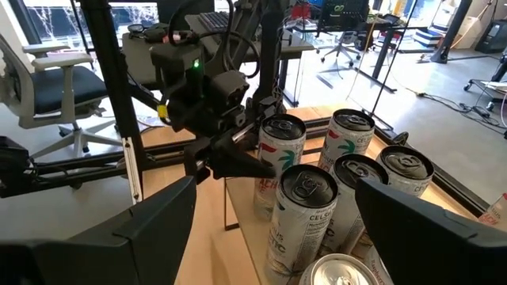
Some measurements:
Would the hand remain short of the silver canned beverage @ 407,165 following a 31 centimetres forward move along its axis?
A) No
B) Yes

A)

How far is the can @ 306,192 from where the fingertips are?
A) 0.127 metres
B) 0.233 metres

A)

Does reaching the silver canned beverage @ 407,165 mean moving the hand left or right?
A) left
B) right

B)

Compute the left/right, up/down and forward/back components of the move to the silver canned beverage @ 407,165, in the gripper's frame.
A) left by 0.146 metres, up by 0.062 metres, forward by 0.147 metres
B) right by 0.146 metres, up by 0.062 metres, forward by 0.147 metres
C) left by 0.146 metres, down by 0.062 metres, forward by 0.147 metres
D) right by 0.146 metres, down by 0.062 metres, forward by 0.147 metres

D)

